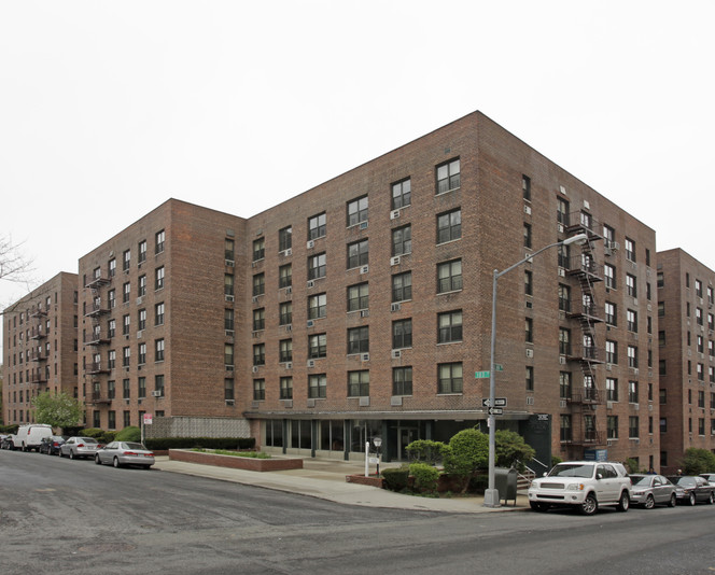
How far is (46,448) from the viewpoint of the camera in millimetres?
51341

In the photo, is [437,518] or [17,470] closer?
[437,518]

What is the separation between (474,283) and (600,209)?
16111mm

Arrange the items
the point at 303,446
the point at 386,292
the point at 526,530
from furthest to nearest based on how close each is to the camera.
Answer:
1. the point at 303,446
2. the point at 386,292
3. the point at 526,530

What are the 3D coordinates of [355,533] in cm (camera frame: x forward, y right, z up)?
(1591, -3, -535)

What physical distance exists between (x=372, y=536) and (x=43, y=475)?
67.2 feet

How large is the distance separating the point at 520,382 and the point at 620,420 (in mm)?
13721

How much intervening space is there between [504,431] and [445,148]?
15472 millimetres

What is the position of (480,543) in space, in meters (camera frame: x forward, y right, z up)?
(14.67, 2.48, -5.13)

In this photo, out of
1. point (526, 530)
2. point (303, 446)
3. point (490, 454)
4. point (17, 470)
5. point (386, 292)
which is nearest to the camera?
point (526, 530)

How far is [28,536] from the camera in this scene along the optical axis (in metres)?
14.5

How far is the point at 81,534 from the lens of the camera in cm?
1492

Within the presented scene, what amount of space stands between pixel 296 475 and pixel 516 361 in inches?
487

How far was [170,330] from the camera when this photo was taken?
50.2 meters

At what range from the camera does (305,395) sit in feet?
153

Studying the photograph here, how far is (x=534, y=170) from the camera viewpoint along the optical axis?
39.9m

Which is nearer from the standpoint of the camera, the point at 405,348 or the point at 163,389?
the point at 405,348

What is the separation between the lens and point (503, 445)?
27930mm

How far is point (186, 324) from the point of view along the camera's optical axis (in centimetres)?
5070

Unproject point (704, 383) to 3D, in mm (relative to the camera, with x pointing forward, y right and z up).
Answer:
(63744, 30786, -8497)

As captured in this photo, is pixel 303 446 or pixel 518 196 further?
pixel 303 446

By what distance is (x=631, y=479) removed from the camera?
28659 millimetres

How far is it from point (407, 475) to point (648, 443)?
30402mm
